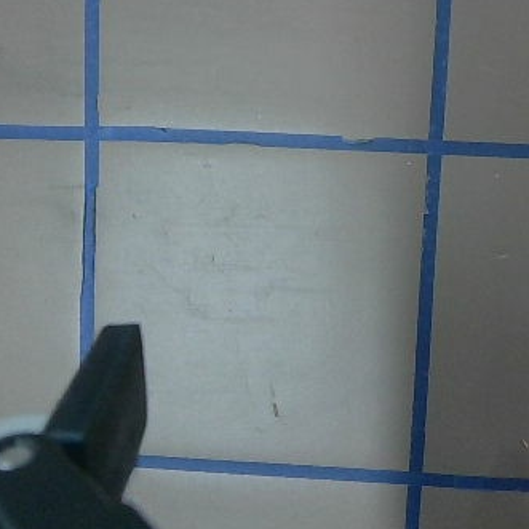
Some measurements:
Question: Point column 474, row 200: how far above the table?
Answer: Point column 474, row 200 is 0.0 inches above the table.

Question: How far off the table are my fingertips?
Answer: The tool tip's height over the table is 14.1 inches.

